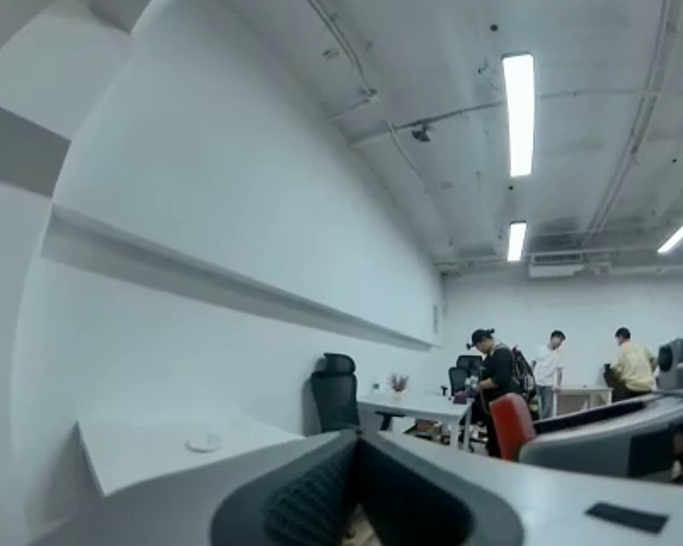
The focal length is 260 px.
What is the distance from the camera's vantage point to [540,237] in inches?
145.91

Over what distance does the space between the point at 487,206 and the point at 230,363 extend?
3578 millimetres

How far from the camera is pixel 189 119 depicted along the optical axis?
3.351ft

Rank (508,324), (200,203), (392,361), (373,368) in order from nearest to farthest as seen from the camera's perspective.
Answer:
(200,203)
(373,368)
(392,361)
(508,324)

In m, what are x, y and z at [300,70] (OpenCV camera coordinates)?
(-0.318, -1.499, 1.670)

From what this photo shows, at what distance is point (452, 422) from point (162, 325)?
6.095ft

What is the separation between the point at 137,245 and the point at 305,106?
153.1 cm

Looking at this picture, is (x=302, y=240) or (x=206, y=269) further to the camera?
(x=302, y=240)

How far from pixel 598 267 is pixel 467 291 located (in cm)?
265.0

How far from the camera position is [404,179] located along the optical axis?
2823mm

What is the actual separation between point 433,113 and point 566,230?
3.28 metres

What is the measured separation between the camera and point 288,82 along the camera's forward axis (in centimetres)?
164.0

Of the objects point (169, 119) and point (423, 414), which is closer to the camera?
point (169, 119)

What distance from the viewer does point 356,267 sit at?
7.038 feet

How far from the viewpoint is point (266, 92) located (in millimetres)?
1451

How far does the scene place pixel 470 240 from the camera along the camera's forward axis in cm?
412.5

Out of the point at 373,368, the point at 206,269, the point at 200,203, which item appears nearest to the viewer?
the point at 200,203

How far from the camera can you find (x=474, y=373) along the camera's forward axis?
2.58 meters

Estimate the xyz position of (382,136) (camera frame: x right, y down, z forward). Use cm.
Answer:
(33.7, -119.1, 211.1)

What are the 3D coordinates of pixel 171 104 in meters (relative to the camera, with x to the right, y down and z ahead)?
(-0.747, -0.753, 0.940)

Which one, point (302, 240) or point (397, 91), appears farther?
point (397, 91)

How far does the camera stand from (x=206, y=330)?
115.5 centimetres

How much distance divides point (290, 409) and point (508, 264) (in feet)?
16.41
